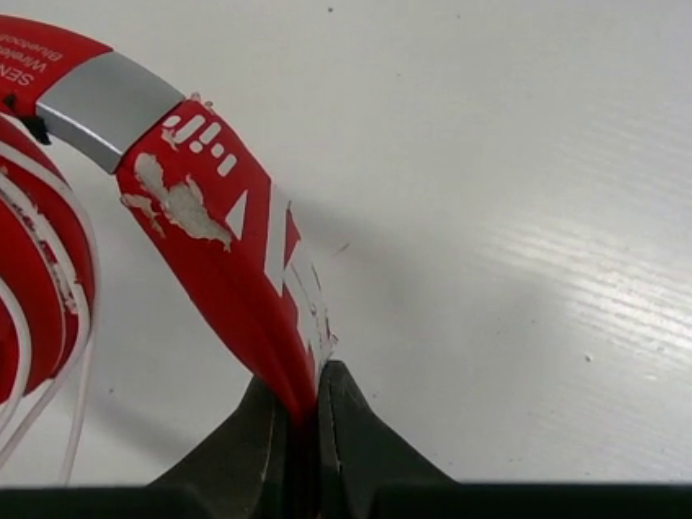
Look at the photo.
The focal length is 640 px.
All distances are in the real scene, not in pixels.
the spot at pixel (x=64, y=423) to the spot at pixel (x=74, y=320) dist:
228 millimeters.
the spot at pixel (x=426, y=288) vs the spot at pixel (x=243, y=356) closest:
The spot at pixel (x=243, y=356).
distance between the spot at pixel (x=243, y=356) and the spot at pixel (x=627, y=149):
237 millimeters.
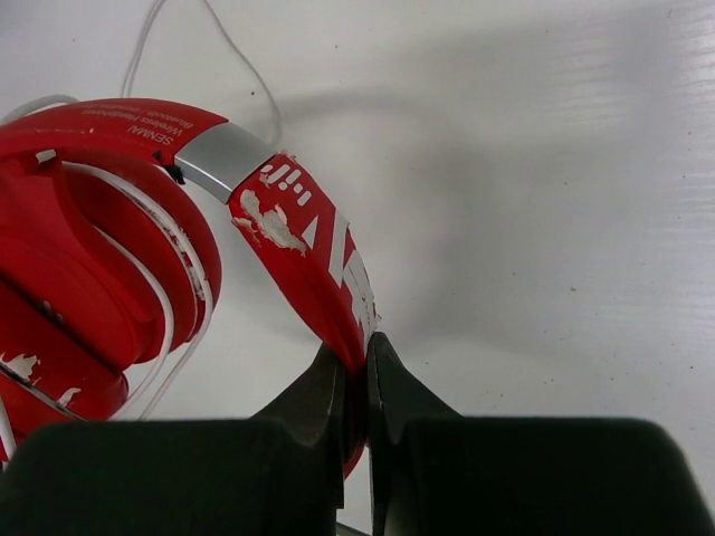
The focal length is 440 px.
the spot at pixel (x=102, y=86) to the spot at pixel (x=132, y=94) dist:
35 millimeters.
the spot at pixel (x=580, y=96) vs the spot at pixel (x=102, y=86) closest:
The spot at pixel (x=580, y=96).
distance between the spot at pixel (x=86, y=166) and the spot at pixel (x=312, y=122):
141 millimeters.
